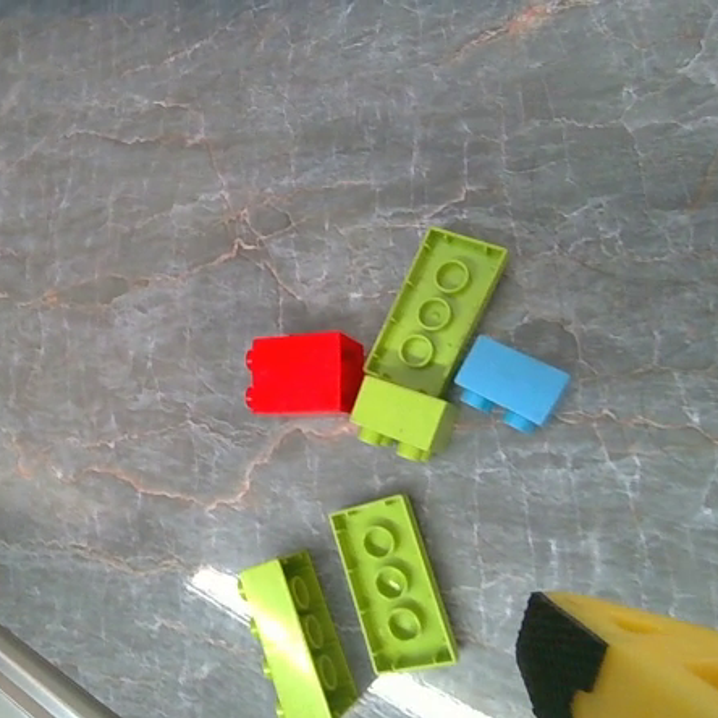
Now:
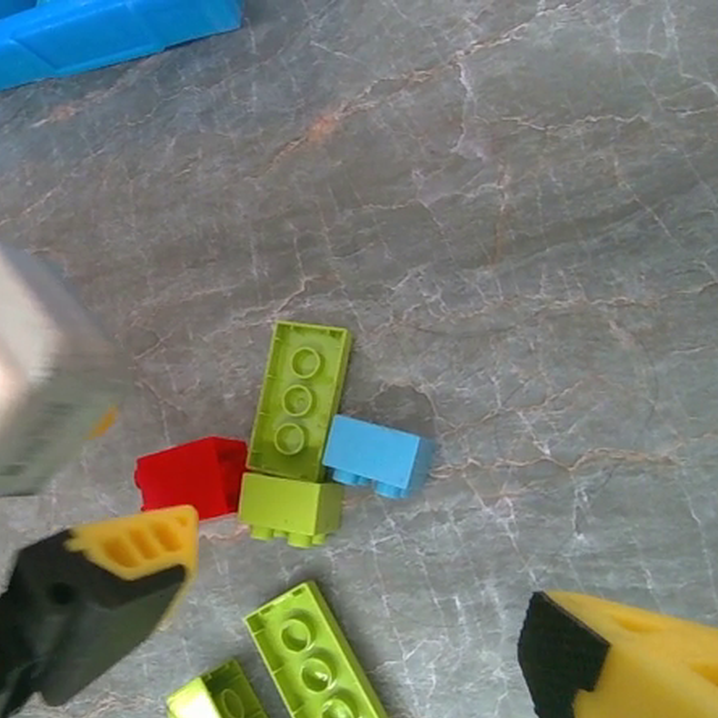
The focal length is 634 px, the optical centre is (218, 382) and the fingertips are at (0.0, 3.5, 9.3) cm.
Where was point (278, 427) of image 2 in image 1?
[406, 337]
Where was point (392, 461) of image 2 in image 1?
[533, 393]
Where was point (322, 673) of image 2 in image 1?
[396, 583]
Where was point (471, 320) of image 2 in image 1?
[647, 267]
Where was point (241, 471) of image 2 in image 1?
[361, 373]
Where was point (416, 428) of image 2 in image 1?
[562, 367]
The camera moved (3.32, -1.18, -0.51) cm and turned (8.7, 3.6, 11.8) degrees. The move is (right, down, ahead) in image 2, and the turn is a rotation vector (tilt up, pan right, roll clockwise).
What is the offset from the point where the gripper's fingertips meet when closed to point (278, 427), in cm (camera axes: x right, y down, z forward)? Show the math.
In image 1: (406, 337)
Lens distortion: small
With the camera's turn undone = (406, 337) rotated by (-8.7, -3.6, -11.8) degrees = (360, 400)
Shift in x = 360 − 278 = 82 px
Pixels from centre = 360 − 218 = 142 px
Depth = (focal length × move right − pixels from centre × move ahead) ÷ shift = (634 × 3.32 − 142 × (-0.51)) ÷ 82 = (2104.88 − (-72.42)) ÷ 82 = 2177.3 ÷ 82 = 26.6 cm
Right of the camera = (x − centre x) × depth ÷ focal length = (278 − 218) × 26.6 ÷ 634 = 2.5 cm
Down from the camera = (y − centre y) × depth ÷ focal length = (427 − 382) × 26.6 ÷ 634 = 1.9 cm
From the fingertips = (right, down, depth) − fingertips = (2.5, 1.9, 26.6) − (0.0, 3.5, 9.3) = (2.5, -1.6, 17.3) cm
Would the fingertips close on that exact spot? no
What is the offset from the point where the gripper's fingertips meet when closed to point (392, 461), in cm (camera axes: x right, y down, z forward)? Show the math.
In image 1: (533, 393)
Lens distortion: small
With the camera's turn undone = (533, 393) rotated by (-8.7, -3.6, -11.8) degrees = (492, 428)
Shift in x = 492 − 392 = 100 px
Pixels from centre = 492 − 218 = 274 px
Depth = (focal length × move right − pixels from centre × move ahead) ÷ shift = (634 × 3.32 − 274 × (-0.51)) ÷ 100 = (2104.88 − (-139.74)) ÷ 100 = 2244.62 ÷ 100 = 22.4 cm
Right of the camera = (x − centre x) × depth ÷ focal length = (392 − 218) × 22.4 ÷ 634 = 6.1 cm
Down from the camera = (y − centre y) × depth ÷ focal length = (461 − 382) × 22.4 ÷ 634 = 2.8 cm
From the fingertips = (right, down, depth) − fingertips = (6.1, 2.8, 22.4) − (0.0, 3.5, 9.3) = (6.1, -0.7, 13.1) cm
Would the fingertips close on that exact spot? no
